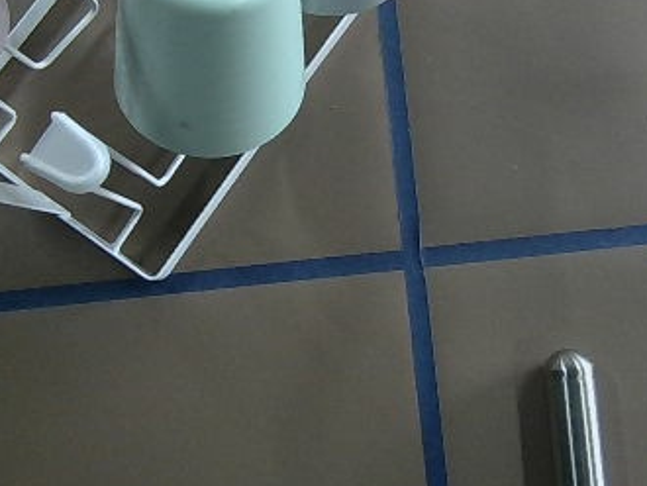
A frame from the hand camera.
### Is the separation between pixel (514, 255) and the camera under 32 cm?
Nope

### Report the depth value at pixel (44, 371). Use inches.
17.7 in

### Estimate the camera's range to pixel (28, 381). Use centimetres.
45.0 cm

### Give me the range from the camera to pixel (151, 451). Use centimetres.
44.4 cm

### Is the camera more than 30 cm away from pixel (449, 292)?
Yep

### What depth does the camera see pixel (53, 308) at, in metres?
0.451 m

